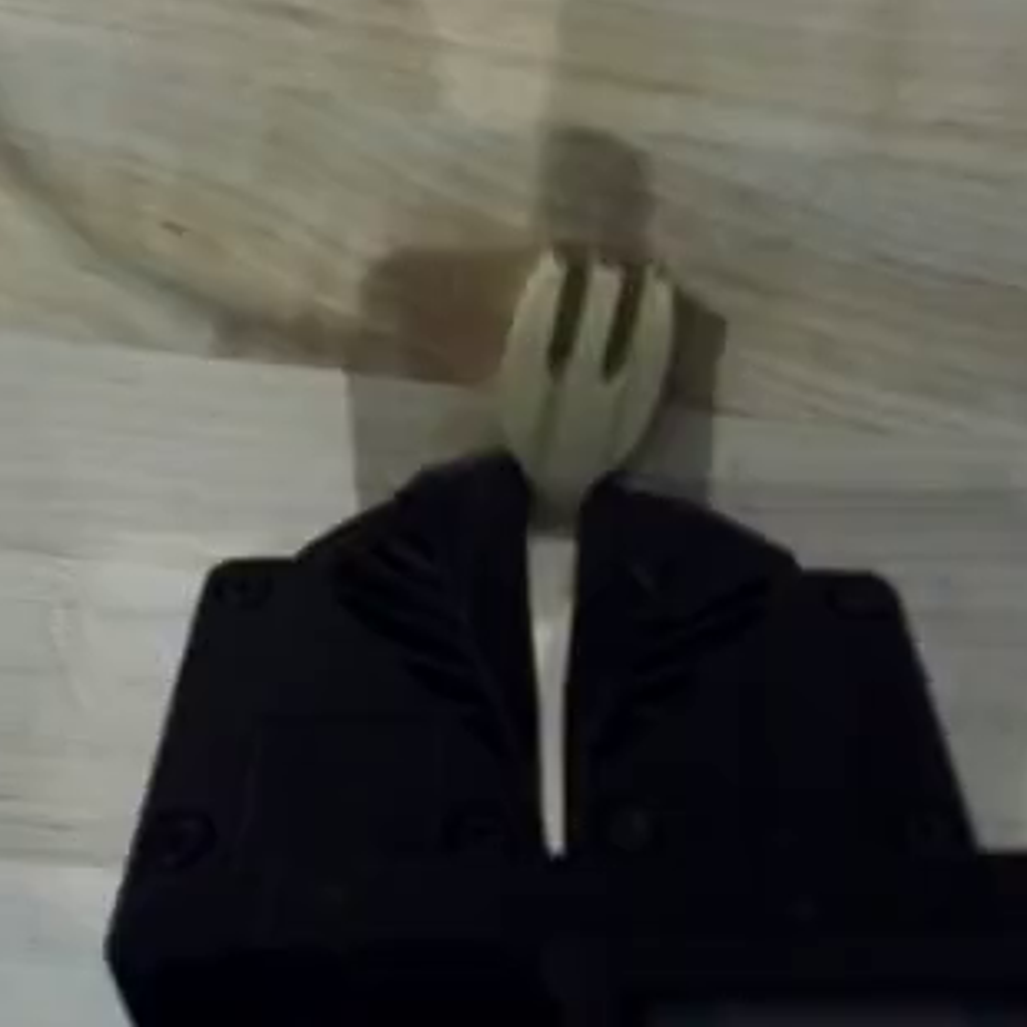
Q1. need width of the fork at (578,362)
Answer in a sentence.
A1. To fit around the fork at (578,362), the fingers should spread 1 in.

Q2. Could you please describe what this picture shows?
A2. A dark two-fingered gripper is positioned at a pale, pronged, fork-like utensil above a light wood-grained surface.

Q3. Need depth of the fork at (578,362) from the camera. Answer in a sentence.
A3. The range from the camera to the fork at (578,362) is 8 in.

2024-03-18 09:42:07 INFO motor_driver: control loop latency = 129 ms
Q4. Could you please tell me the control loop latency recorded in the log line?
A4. The recorded control loop latency is 129 ms.

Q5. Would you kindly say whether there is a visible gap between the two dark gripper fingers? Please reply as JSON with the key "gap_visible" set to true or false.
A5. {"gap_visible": true}

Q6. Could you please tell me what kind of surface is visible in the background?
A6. The surface is pale and wood-grained, in light beige and grey tones.

